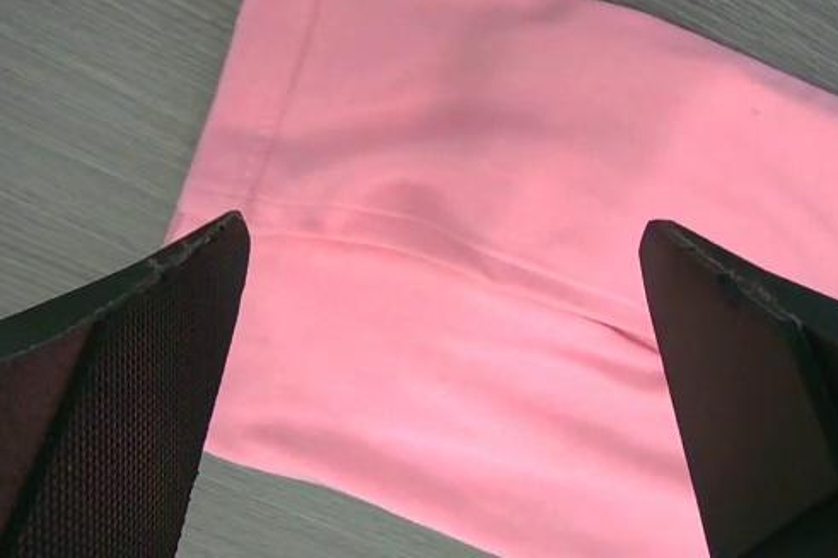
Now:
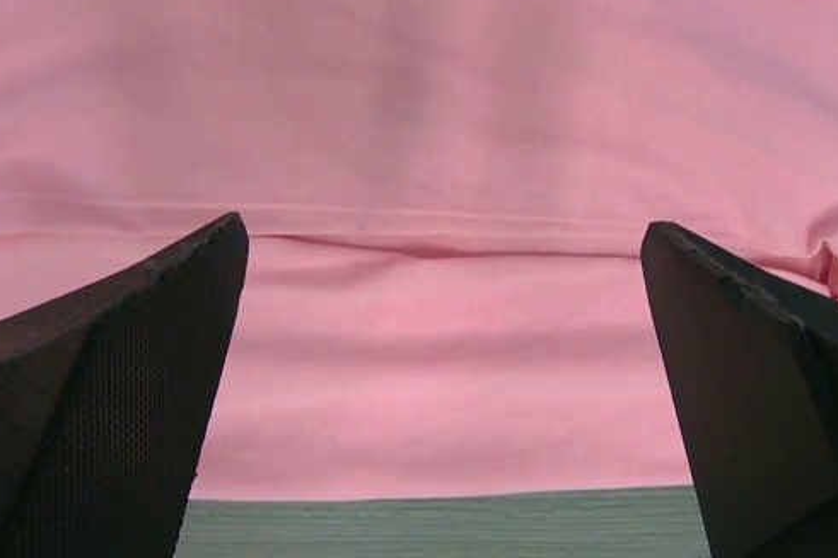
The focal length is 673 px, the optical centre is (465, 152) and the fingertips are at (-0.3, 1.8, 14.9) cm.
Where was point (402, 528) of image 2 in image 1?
out of view
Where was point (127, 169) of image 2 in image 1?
[506, 223]
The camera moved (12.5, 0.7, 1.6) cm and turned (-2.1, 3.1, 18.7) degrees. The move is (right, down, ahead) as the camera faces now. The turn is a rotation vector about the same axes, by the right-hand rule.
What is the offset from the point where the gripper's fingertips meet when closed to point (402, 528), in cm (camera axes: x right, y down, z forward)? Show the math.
Same point in image 1: out of view, so can't triangulate
Depth by eye ≈ 27.5 cm
Right of the camera = (x − centre x) × depth ÷ focal length = (402 − 465) × 27.5 ÷ 673 = -2.6 cm
Down from the camera = (y − centre y) × depth ÷ focal length = (528 − 152) × 27.5 ÷ 673 = 15.4 cm
From the fingertips = (right, down, depth) − fingertips = (-2.6, 15.4, 27.5) − (-0.3, 1.8, 14.9) = (-2.3, 13.6, 12.6) cm
Is that point where the fingertips would close? no
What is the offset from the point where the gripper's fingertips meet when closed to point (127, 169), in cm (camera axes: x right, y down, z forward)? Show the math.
Same point in image 1: (506, 223)
Lens distortion: small
Without the rotation = (506, 223) rotated by (2.1, -3.1, -18.7) degrees = (487, 188)
Shift in x = 487 − 127 = 360 px
Pixels from centre = 487 − 465 = 22 px
Depth = (focal length × move right − pixels from centre × move ahead) ÷ shift = (673 × 12.5 − 22 × 1.6) ÷ 360 = (8412.5 − 35.2) ÷ 360 = 8377.3 ÷ 360 = 23.3 cm
Right of the camera = (x − centre x) × depth ÷ focal length = (127 − 465) × 23.3 ÷ 673 = -11.7 cm
Down from the camera = (y − centre y) × depth ÷ focal length = (169 − 152) × 23.3 ÷ 673 = 0.6 cm
From the fingertips = (right, down, depth) − fingertips = (-11.7, 0.6, 23.3) − (-0.3, 1.8, 14.9) = (-11.4, -1.2, 8.4) cm
Is that point where the fingertips would close? no
